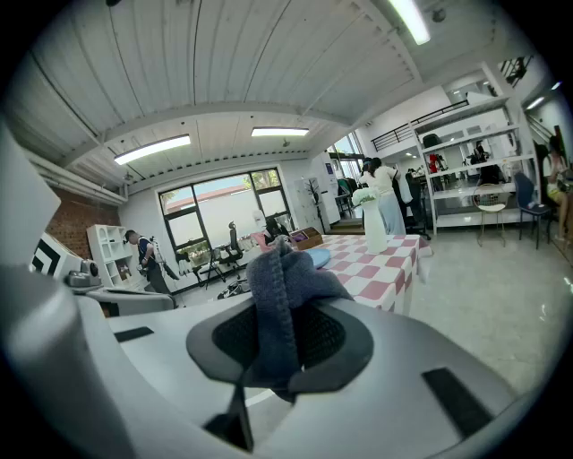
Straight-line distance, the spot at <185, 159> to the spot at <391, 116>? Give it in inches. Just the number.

326.3

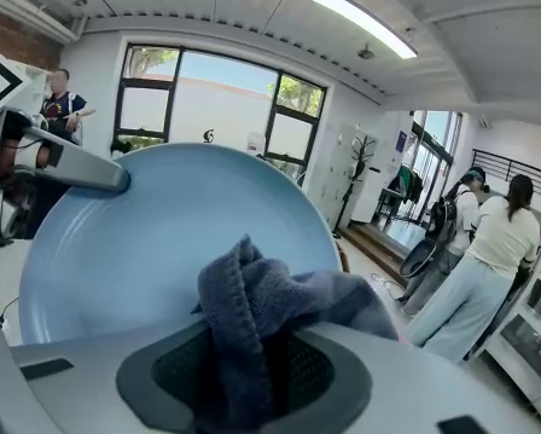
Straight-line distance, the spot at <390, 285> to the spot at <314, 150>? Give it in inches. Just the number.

100.7

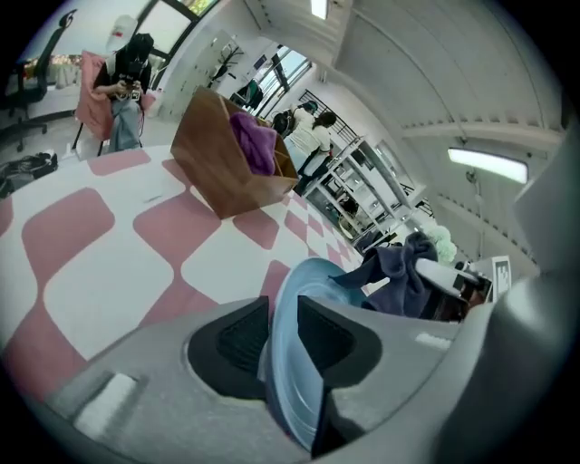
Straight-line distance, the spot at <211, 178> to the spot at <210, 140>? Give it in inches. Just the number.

1.8

